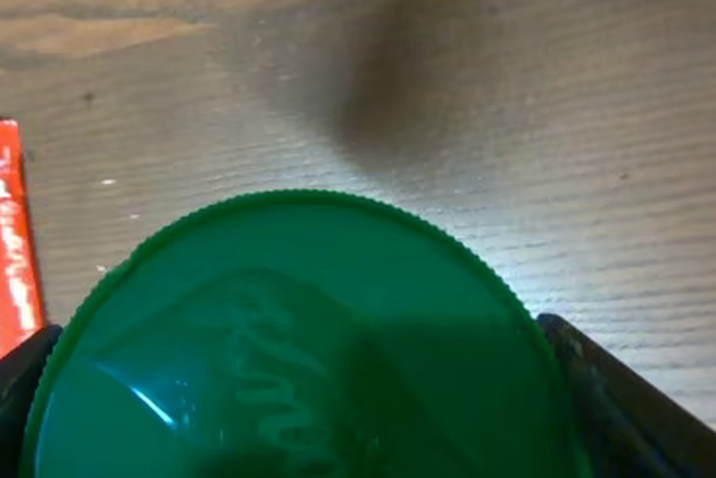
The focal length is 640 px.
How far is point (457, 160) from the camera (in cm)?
22.5
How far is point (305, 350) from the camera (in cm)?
6.8
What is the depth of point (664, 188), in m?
0.21
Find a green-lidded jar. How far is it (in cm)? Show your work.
Pixel: (305, 358)
Edges: (57, 346), (547, 346)
Span in pixels = 547 − 57 = 490 px
Actual span ≈ 5.5 cm
Depth = focal length × actual span / span in pixels = 640 × 5.5 / 490 = 7.2 cm
